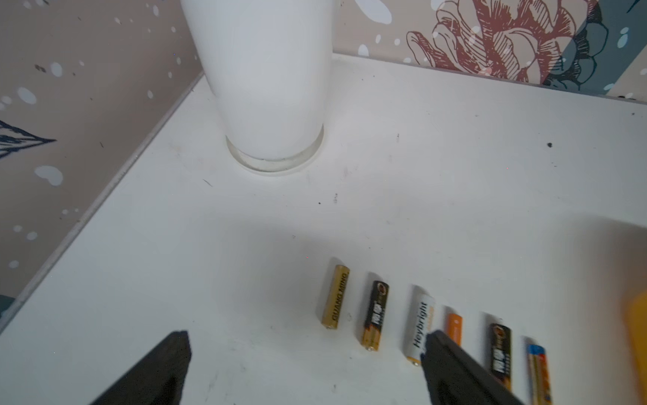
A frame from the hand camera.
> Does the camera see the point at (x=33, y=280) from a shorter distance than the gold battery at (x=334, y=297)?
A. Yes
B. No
B. No
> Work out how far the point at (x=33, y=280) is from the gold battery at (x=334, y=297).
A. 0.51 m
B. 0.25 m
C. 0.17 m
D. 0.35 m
D. 0.35 m
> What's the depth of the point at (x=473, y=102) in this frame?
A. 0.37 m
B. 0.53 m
A. 0.37 m
